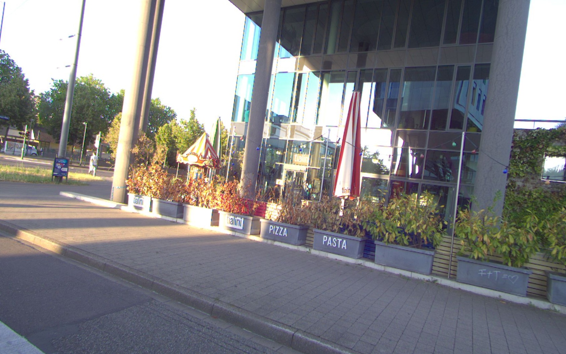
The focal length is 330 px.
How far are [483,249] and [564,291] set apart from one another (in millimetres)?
1156

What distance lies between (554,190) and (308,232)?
591 inches

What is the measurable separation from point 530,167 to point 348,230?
1443 centimetres

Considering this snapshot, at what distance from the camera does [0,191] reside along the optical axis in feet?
36.4

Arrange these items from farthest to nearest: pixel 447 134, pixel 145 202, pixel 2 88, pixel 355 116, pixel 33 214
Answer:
1. pixel 2 88
2. pixel 447 134
3. pixel 355 116
4. pixel 145 202
5. pixel 33 214

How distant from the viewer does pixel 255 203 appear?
26.7 ft

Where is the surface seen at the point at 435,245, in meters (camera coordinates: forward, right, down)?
(6.08, 2.78, 1.22)

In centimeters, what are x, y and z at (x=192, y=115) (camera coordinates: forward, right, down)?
(3149, -856, -553)

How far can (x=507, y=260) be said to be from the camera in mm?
5573

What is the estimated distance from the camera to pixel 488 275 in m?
5.36

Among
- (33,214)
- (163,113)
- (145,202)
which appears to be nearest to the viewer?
(33,214)

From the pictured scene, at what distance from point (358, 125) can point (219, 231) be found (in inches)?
217

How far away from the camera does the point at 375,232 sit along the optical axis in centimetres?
624

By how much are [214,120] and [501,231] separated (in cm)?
1247

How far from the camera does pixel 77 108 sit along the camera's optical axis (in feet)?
187

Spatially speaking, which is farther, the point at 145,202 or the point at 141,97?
the point at 141,97

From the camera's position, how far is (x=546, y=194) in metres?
15.9

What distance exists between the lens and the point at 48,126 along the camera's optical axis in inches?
2493

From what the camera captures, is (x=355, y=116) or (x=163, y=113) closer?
(x=355, y=116)

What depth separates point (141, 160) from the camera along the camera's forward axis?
11.9m

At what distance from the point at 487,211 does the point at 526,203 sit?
13421 millimetres

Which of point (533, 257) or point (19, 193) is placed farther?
point (19, 193)

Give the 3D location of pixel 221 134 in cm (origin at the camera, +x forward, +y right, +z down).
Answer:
(1563, -289, -191)
